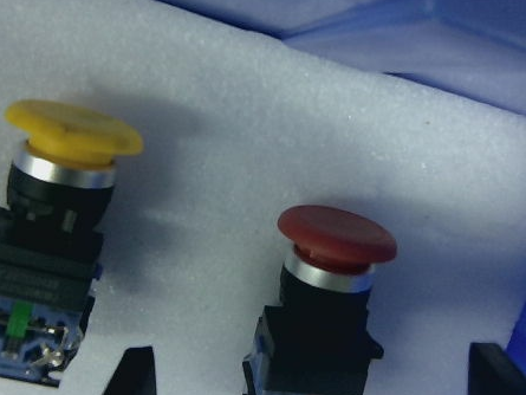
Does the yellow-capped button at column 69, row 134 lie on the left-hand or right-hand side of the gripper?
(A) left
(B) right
A
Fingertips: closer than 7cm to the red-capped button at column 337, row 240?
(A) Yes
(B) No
A
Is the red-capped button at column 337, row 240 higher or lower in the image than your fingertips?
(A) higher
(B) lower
A
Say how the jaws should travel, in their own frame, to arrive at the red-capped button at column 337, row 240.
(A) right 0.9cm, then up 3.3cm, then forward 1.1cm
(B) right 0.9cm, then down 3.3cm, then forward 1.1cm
A
